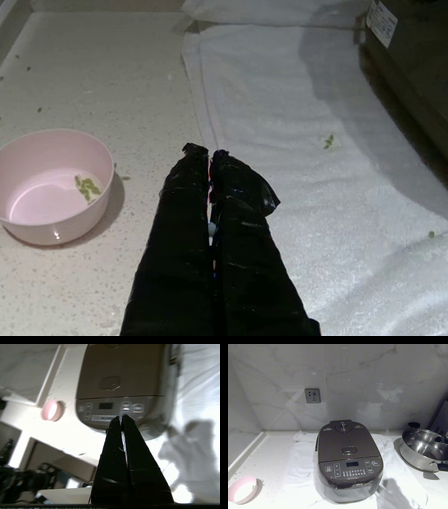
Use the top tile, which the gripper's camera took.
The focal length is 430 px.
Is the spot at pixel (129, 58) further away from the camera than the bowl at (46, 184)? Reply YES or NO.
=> YES.
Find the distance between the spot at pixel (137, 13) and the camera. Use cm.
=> 67.0 cm.
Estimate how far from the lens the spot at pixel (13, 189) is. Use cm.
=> 38.0 cm.
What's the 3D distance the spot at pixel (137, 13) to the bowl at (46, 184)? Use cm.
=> 37.5 cm.
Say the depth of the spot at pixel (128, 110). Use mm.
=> 499 mm.
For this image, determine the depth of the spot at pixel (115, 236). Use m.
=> 0.368 m.
